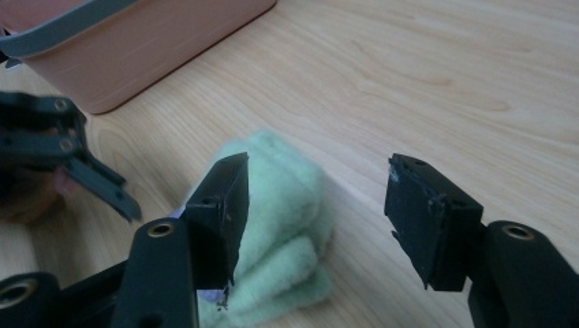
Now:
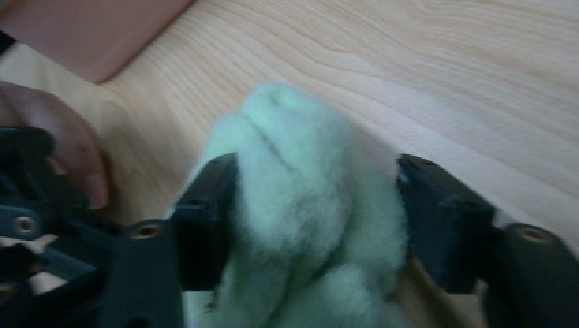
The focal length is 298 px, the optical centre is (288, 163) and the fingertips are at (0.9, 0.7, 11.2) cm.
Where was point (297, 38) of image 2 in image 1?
[268, 102]
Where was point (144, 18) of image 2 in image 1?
[147, 70]
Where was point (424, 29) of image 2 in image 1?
[348, 108]
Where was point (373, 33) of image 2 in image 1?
[318, 106]
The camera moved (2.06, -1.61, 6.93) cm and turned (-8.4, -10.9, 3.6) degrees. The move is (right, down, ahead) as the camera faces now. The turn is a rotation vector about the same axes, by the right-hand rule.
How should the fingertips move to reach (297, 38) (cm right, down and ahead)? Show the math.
Same point in image 1: (268, 102)
Lens distortion: small
Without the rotation = (268, 102) rotated by (8.4, 10.9, -3.6) degrees = (320, 54)
Shift in x = 320 − 297 = 23 px
Pixels from centre = 320 − 288 = 32 px
Depth = (focal length × move right − pixels from centre × move ahead) / shift = (298 × 2.06 − 32 × 6.93) / 23 = (613.88 − 221.76) / 23 = 392.12 / 23 = 17.0 cm
Right of the camera = (x − centre x) × depth / focal length = (297 − 288) × 17.0 / 298 = 0.5 cm
Down from the camera = (y − centre y) × depth / focal length = (38 − 163) × 17.0 / 298 = -7.1 cm
From the fingertips = (right, down, depth) − fingertips = (0.5, -7.1, 17.0) − (0.9, 0.7, 11.2) = (-0.4, -7.8, 5.8) cm
Between the fingers? no
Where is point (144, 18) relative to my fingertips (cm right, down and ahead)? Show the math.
Same point in image 1: (147, 70)
Lens distortion: small
Without the rotation = (147, 70) rotated by (8.4, 10.9, -3.6) degrees = (199, 35)
Shift in x = 199 − 144 = 55 px
Pixels from centre = 199 − 288 = -89 px
Depth = (focal length × move right − pixels from centre × move ahead) / shift = (298 × 2.06 − (-89) × 6.93) / 55 = (613.88 − (-616.77)) / 55 = 1230.65 / 55 = 22.4 cm
Right of the camera ≈ -11.0 cm
Down from the camera ≈ -11.0 cm
From the fingertips = (right, down, depth) − fingertips = (-11.0, -11.0, 22.4) − (0.9, 0.7, 11.2) = (-11.9, -11.7, 11.2) cm
Between the fingers? no
